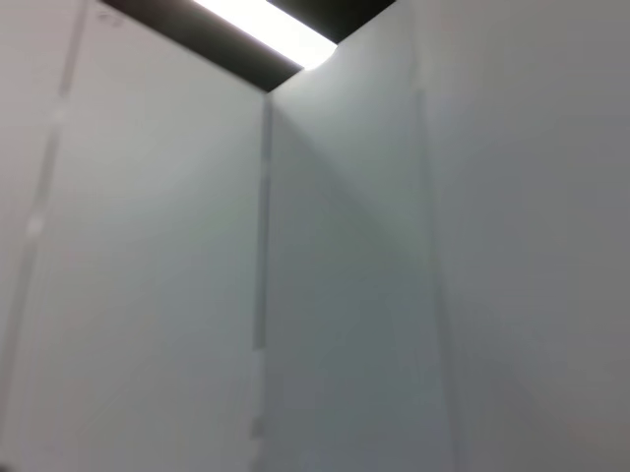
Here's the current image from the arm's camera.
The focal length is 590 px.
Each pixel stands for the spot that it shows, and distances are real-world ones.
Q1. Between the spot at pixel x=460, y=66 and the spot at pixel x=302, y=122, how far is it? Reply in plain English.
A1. Approximately 339 millimetres.

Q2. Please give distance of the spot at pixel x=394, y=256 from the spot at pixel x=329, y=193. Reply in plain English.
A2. roughly 200 millimetres

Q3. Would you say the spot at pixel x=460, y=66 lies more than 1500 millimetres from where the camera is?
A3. nope

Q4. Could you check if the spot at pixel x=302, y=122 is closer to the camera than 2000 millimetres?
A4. yep

